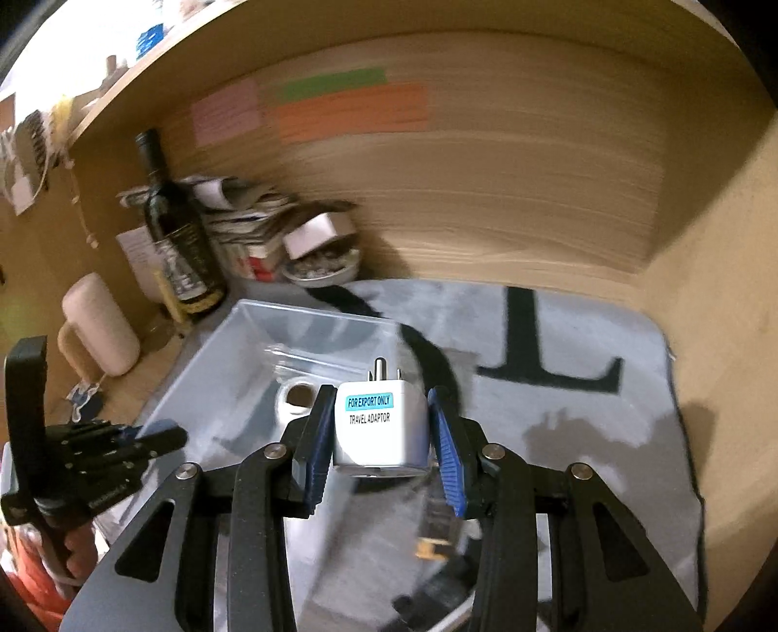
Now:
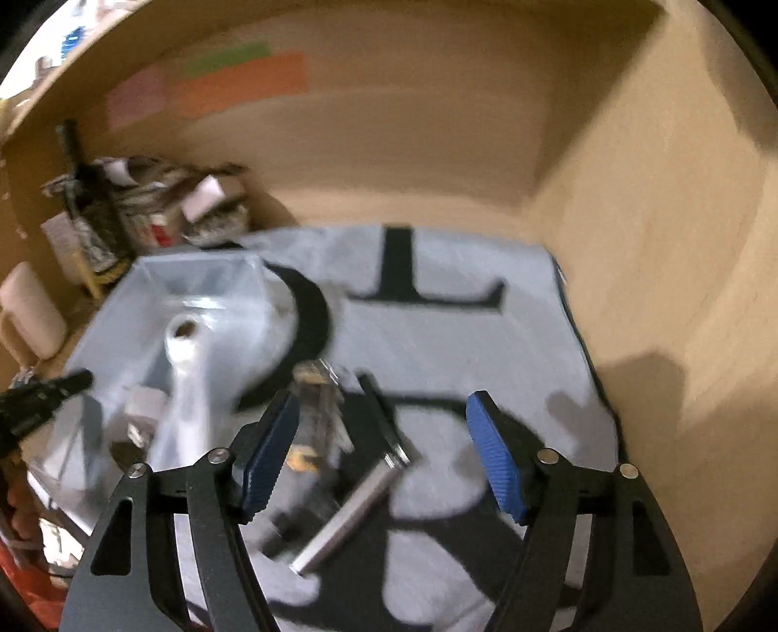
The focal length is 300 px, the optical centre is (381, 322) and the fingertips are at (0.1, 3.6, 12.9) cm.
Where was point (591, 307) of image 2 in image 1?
[697, 396]
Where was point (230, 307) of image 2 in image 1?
[345, 365]
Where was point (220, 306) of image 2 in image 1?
[333, 363]
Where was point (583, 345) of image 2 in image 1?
[685, 432]
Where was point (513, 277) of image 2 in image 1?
[630, 357]
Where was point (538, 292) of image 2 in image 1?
[650, 375]
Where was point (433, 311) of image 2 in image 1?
[558, 390]
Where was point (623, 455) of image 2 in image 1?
[702, 535]
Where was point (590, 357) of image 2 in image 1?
[689, 443]
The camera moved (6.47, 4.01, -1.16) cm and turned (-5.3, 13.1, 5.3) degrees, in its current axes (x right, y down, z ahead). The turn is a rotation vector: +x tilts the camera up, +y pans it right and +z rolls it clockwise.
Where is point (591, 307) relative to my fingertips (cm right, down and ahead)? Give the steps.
Match in image 1: (697, 396)
Lens distortion: too large to triangulate
Depth by eye ≈ 24.8 cm
Right of the camera ≈ 21.0 cm
Down from the camera ≈ -1.4 cm
Offset = (right, down, depth) - fingertips = (21.0, -1.4, 24.8) - (0.1, 3.6, 12.9) = (20.9, -5.0, 11.9) cm
Would the fingertips close on that exact spot? no
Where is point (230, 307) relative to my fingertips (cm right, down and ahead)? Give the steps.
Match in image 1: (345, 365)
Lens distortion: too large to triangulate
Depth by eye ≈ 29.2 cm
Right of the camera ≈ -16.2 cm
Down from the camera ≈ -1.6 cm
Offset = (right, down, depth) - fingertips = (-16.2, -1.6, 29.2) - (0.1, 3.6, 12.9) = (-16.3, -5.2, 16.3) cm
Would the fingertips close on that exact spot? no
